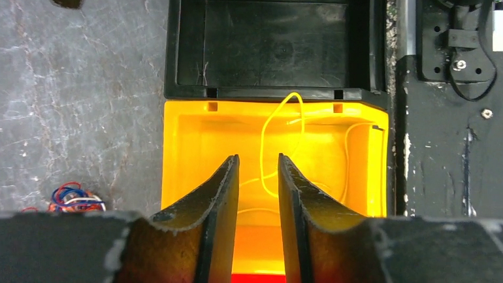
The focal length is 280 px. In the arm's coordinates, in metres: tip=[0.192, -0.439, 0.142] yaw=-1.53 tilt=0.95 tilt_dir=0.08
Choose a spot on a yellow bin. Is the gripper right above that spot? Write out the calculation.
Yellow bin: at (211, 127)
Going straight down, the gripper lands at: (264, 155)
Error right in the picture ~ -0.050 m
Error up in the picture ~ 0.027 m
Picture right, in the arm's axes = (cos(yaw), sin(yaw)) = (cos(-1.53), sin(-1.53)) = (0.041, -0.999)
Picture up, in the arm's axes = (-sin(yaw), cos(yaw)) = (0.999, 0.041)
Move = error right * picture right + error up * picture up = -0.050 * (0.041, -0.999) + 0.027 * (0.999, 0.041) = (0.025, 0.051) m
Goal = tip + move = (0.192, -0.439) + (0.025, 0.051) = (0.217, -0.388) m
Distance to move = sqrt(0.025**2 + 0.051**2) = 0.057 m
Lined up (within 0.02 m)? 0.057 >= 0.02, so no
